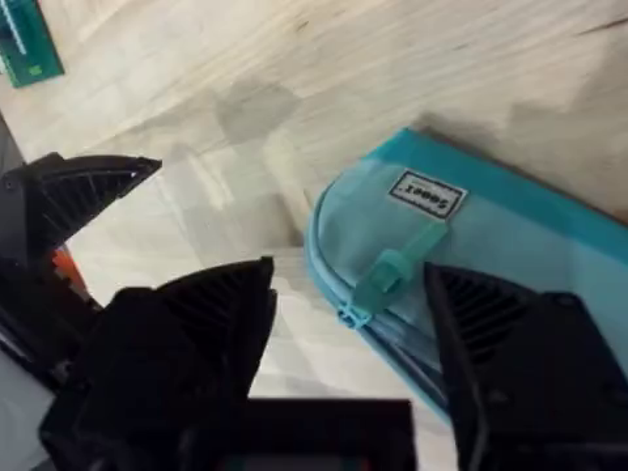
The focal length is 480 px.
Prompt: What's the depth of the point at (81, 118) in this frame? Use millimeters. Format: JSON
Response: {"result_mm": 554}

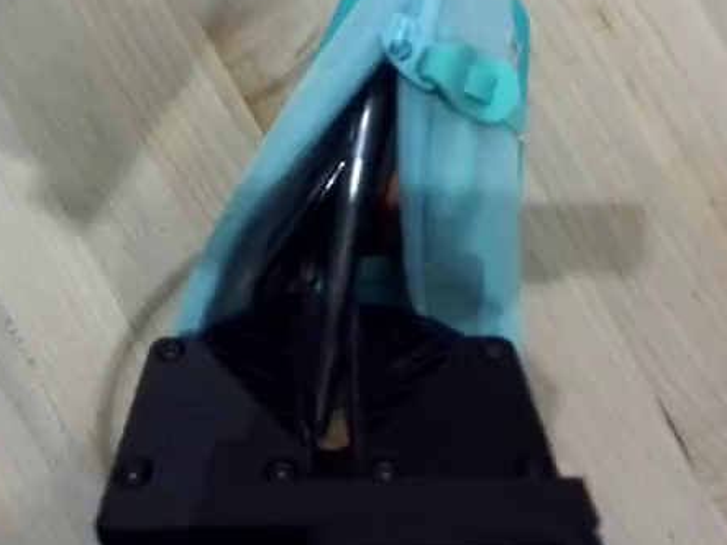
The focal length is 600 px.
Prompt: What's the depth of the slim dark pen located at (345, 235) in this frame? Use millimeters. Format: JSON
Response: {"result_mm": 178}

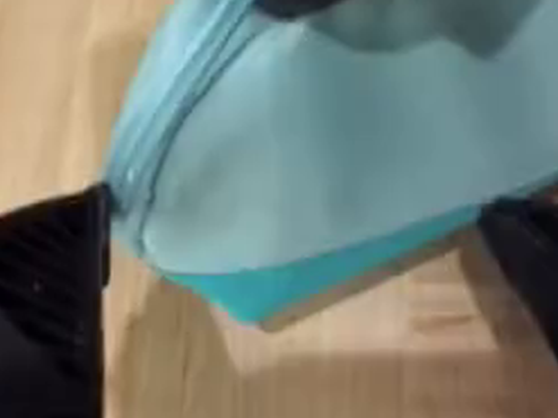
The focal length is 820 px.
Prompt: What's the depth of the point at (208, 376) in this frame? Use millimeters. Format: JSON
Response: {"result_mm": 296}

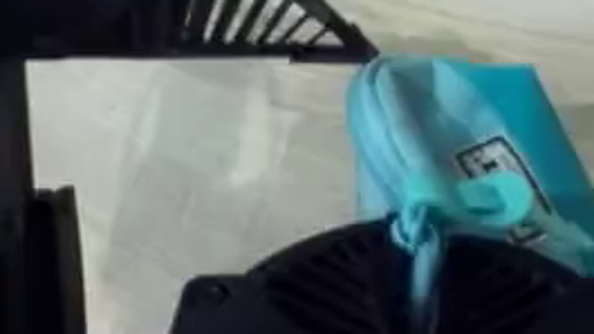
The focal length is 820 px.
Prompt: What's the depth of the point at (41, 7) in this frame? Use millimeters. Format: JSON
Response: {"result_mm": 221}

